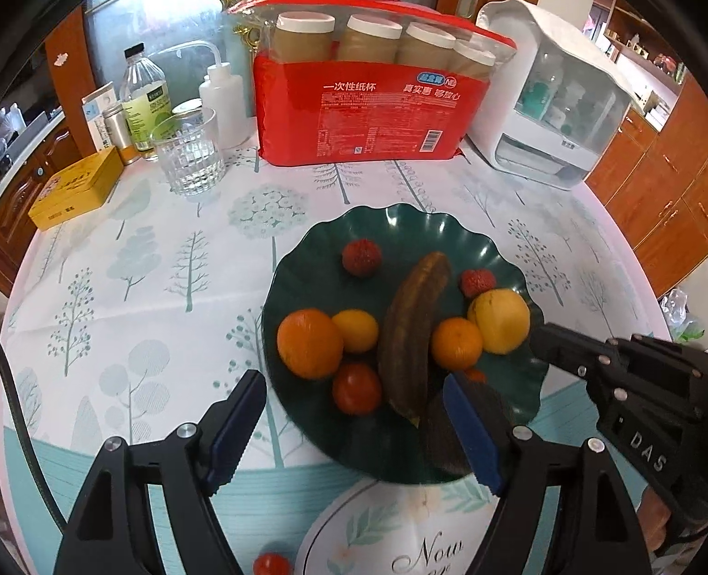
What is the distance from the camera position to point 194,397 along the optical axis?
7.02 inches

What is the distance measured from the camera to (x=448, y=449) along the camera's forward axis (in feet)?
0.436

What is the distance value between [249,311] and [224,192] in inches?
6.48

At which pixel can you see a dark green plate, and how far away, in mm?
(398, 225), 265 mm

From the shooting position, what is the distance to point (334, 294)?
23.0cm

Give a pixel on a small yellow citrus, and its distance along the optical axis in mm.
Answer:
(356,331), 191 mm

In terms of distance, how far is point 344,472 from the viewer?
16.7 cm

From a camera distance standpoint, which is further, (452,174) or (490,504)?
(452,174)

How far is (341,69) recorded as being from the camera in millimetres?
212

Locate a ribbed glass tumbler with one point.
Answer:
(190, 154)

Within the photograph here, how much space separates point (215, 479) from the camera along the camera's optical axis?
0.058m

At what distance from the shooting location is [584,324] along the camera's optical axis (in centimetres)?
25.7

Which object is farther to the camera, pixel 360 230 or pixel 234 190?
pixel 234 190

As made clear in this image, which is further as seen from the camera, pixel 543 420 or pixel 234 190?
pixel 234 190

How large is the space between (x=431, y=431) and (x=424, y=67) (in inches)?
13.19

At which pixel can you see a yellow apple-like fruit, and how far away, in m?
(499, 319), 0.190 m

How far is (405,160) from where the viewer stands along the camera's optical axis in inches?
14.25

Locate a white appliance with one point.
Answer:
[559, 105]

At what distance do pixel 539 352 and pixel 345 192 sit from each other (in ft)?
0.848

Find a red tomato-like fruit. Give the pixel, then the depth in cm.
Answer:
(356, 389), 17.1 cm

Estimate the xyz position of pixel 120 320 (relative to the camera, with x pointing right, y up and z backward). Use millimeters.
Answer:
(-221, -28, -197)

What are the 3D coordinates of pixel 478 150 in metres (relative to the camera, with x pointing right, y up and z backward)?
(0.215, 0.240, -0.413)

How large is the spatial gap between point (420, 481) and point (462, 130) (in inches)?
15.71
